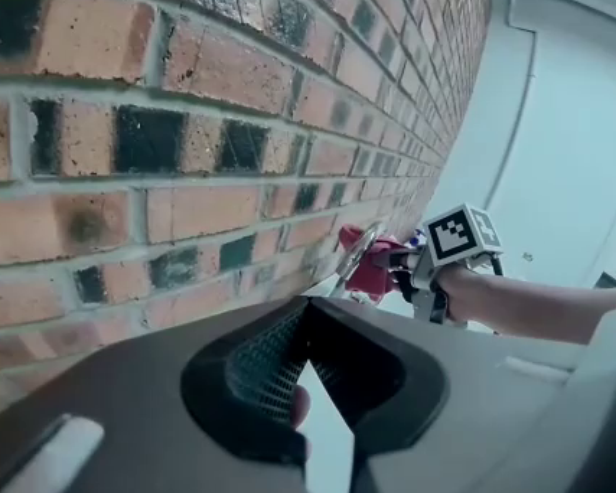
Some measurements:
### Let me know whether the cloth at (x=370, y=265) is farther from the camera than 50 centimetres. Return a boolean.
False

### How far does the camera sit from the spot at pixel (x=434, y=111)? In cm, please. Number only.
52.8

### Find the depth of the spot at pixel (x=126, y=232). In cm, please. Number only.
13.6

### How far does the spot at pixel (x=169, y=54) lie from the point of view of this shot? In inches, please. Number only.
3.3

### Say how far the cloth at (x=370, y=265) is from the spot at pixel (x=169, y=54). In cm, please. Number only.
37.8

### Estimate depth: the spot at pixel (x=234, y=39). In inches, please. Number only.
4.1

